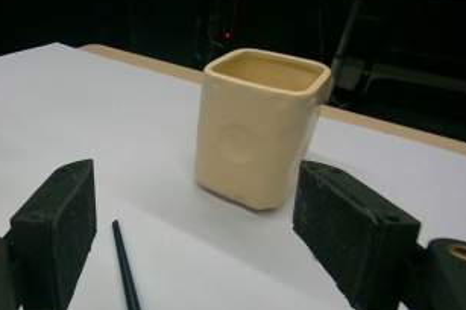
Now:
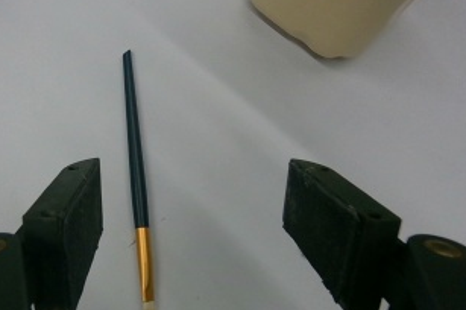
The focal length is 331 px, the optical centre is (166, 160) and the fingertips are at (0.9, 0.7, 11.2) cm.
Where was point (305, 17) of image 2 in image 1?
[237, 183]
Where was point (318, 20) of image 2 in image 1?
[245, 183]
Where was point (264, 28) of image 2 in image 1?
[212, 198]
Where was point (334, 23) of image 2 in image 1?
[256, 183]
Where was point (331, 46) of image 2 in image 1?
[261, 200]
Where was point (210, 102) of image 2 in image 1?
[184, 248]
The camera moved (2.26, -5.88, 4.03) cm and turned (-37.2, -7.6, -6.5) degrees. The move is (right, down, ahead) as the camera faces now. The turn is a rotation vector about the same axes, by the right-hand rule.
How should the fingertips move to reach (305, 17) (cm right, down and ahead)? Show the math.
Same point in image 1: (237, 183)
Lens distortion: small
Without the rotation = (237, 183) rotated by (37.2, 7.6, 6.5) degrees = (315, -47)
Disparity in y = -47 − 17 = -64 px
Pixels from centre = -47 − 160 = -207 px
Depth = (focal length × move down − pixels from centre × move ahead) / disparity = (331 × (-5.88) − (-207) × 4.03) / (-64) = (-1946.28 − (-834.21)) / (-64) = -1112.07 / (-64) = 17.4 cm
Right of the camera = (x − centre x) × depth / focal length = (305 − 166) × 17.4 / 331 = 7.3 cm
Down from the camera = (y − centre y) × depth / focal length = (17 − 160) × 17.4 / 331 = -7.5 cm
Offset = (right, down, depth) − fingertips = (7.3, -7.5, 17.4) − (0.9, 0.7, 11.2) = (6.4, -8.2, 6.2) cm
Between the fingers? no
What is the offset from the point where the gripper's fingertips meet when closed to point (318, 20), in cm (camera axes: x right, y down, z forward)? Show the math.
Same point in image 1: (245, 183)
Lens distortion: small
Without the rotation = (245, 183) rotated by (37.2, 7.6, 6.5) degrees = (325, -46)
Disparity in y = -46 − 20 = -66 px
Pixels from centre = -46 − 160 = -206 px
Depth = (focal length × move down − pixels from centre × move ahead) / disparity = (331 × (-5.88) − (-206) × 4.03) / (-66) = (-1946.28 − (-830.18)) / (-66) = -1116.1 / (-66) = 16.9 cm
Right of the camera = (x − centre x) × depth / focal length = (318 − 166) × 16.9 / 331 = 7.8 cm
Down from the camera = (y − centre y) × depth / focal length = (20 − 160) × 16.9 / 331 = -7.1 cm
Offset = (right, down, depth) − fingertips = (7.8, -7.1, 16.9) − (0.9, 0.7, 11.2) = (6.9, -7.8, 5.7) cm
Between the fingers? no
